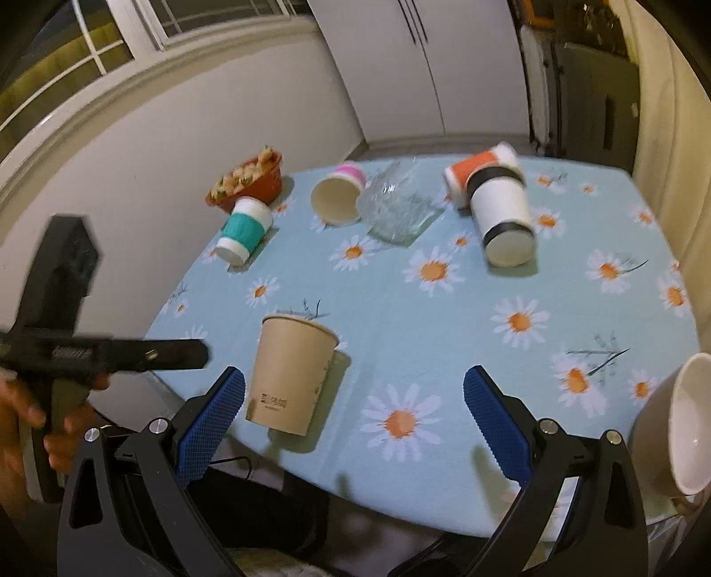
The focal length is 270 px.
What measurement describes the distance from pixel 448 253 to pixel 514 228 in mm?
89

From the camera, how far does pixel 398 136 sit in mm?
1451

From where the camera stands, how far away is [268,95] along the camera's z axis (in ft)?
2.840

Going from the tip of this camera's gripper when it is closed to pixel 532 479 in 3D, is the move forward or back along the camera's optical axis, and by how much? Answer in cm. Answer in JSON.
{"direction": "back", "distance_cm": 8.4}

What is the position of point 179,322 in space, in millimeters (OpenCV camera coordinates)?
(-283, 44, 384)

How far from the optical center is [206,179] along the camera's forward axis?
0.736 metres

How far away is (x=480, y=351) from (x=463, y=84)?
1.491 metres

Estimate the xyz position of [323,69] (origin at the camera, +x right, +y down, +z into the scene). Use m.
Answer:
(-0.158, -1.237, 1.111)

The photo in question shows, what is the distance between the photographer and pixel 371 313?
10.65 inches

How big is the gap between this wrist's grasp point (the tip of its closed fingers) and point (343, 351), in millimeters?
126

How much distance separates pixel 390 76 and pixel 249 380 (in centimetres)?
158.0

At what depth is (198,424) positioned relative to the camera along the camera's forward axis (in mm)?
72

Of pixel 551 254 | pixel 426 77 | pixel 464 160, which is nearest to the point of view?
pixel 551 254

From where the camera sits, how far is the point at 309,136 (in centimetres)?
114.5

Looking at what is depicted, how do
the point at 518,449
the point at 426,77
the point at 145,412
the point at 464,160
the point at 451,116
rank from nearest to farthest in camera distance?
the point at 518,449, the point at 464,160, the point at 145,412, the point at 426,77, the point at 451,116

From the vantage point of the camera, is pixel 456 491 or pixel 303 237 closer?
pixel 456 491

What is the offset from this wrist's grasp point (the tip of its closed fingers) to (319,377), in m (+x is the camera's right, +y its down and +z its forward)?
(-0.027, 0.029, 0.080)

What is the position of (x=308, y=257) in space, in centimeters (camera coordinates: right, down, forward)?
(-5.9, -5.1, 36.3)

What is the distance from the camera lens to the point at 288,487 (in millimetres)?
479

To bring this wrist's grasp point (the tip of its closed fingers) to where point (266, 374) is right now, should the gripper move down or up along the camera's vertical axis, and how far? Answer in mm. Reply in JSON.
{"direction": "down", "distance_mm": 23}

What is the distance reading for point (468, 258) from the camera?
27.0 centimetres

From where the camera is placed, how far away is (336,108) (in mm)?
1274

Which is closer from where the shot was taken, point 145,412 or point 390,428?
point 390,428

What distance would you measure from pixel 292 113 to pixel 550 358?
1.281m

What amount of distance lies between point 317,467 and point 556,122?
4.432 feet

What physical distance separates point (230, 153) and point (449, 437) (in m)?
0.997

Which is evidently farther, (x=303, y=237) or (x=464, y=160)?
(x=303, y=237)
